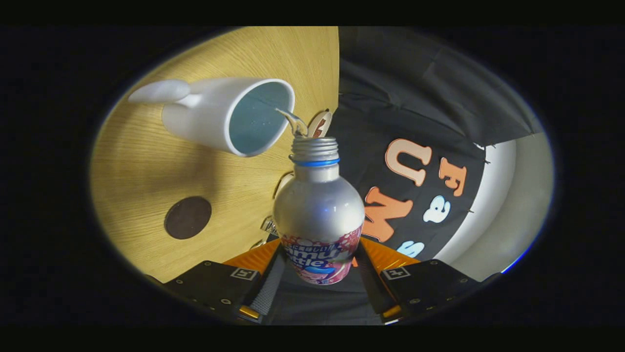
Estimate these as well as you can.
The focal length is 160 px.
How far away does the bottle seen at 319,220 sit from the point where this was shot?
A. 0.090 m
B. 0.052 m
A
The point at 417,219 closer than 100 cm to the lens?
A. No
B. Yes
B
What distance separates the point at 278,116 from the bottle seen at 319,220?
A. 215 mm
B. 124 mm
B
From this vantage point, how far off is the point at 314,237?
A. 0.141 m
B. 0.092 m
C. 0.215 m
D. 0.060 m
B
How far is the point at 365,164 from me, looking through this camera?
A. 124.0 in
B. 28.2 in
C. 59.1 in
B
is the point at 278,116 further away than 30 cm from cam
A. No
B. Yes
A
